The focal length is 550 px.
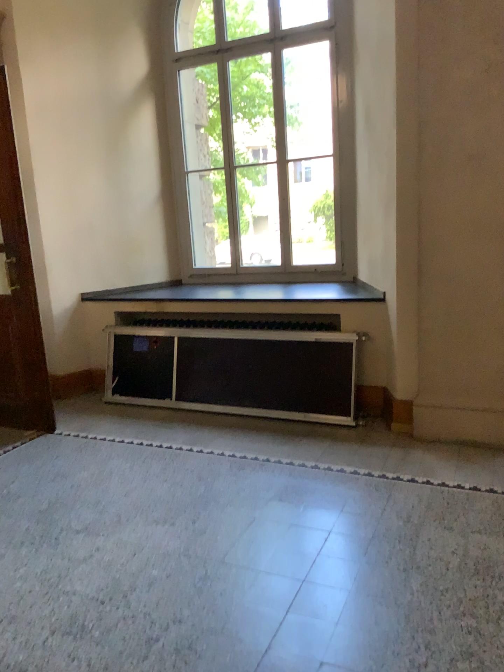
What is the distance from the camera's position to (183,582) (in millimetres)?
2371

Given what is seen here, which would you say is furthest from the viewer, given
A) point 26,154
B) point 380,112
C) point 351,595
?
point 26,154

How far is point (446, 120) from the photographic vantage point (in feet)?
10.7

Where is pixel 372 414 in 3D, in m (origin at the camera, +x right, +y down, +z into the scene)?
(0.91, 0.65, 4.16)

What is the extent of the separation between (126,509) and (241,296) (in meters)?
2.11

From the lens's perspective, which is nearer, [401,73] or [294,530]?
[294,530]

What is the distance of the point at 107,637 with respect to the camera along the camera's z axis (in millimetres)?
2080

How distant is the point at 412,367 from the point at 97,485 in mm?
2147

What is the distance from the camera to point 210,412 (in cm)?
450

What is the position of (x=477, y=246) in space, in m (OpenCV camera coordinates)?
(1.35, -0.49, 3.31)

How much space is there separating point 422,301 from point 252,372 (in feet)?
4.78

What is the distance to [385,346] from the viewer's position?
4070 millimetres

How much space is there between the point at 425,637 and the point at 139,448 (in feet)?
7.79

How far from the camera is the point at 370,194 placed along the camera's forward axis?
398 cm

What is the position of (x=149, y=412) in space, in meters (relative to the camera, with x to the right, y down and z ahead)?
(-0.85, 0.70, 4.64)

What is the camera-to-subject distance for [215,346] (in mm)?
4516

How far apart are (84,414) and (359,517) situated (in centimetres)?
268

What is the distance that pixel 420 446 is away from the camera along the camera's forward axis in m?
3.62

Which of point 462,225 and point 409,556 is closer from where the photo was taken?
point 409,556

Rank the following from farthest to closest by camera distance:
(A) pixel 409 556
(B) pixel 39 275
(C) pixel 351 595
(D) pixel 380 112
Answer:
(B) pixel 39 275
(D) pixel 380 112
(A) pixel 409 556
(C) pixel 351 595

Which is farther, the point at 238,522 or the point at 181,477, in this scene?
the point at 181,477

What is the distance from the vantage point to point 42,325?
4.90 m

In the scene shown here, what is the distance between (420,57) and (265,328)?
2.22 m
